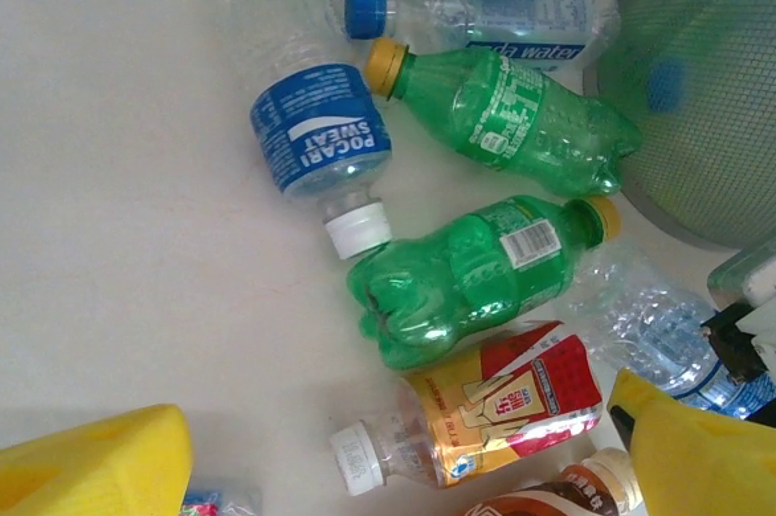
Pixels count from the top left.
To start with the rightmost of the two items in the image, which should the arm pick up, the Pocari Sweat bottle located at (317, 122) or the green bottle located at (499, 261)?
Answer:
the green bottle
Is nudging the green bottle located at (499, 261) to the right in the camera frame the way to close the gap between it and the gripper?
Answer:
no
